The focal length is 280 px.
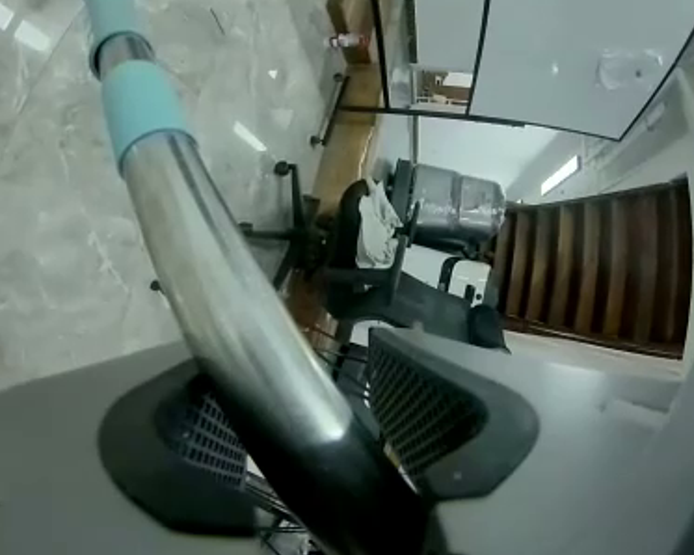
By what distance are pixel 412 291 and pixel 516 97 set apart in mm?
1090

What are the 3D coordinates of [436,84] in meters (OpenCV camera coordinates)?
(1.318, -2.569, 3.201)

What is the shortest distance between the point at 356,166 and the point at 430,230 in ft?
4.296

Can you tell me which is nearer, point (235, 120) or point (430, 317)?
point (235, 120)

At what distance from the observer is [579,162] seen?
2.951 m

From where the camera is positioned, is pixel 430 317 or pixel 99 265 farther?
pixel 430 317

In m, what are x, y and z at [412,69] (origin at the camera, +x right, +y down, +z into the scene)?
(0.857, -2.428, 2.737)

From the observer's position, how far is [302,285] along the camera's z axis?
5.390 ft

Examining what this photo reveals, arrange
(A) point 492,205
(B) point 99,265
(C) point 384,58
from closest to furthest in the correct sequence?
1. (B) point 99,265
2. (C) point 384,58
3. (A) point 492,205

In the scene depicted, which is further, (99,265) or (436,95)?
(436,95)

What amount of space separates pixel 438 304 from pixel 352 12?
1784 millimetres

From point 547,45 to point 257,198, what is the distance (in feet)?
4.645

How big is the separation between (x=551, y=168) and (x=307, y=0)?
440.6 centimetres

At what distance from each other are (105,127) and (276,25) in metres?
0.867

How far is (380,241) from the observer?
3.503ft

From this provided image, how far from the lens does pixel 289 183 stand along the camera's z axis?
53.02 inches

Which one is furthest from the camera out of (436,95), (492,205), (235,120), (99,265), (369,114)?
(436,95)

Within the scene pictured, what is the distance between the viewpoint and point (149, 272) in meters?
0.711

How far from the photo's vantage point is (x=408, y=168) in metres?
2.549

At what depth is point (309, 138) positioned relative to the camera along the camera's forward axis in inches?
55.76

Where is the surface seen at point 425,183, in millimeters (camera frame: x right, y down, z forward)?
(762, -865, 2541)

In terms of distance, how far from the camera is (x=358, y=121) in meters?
1.579

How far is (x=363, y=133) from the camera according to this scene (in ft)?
5.162
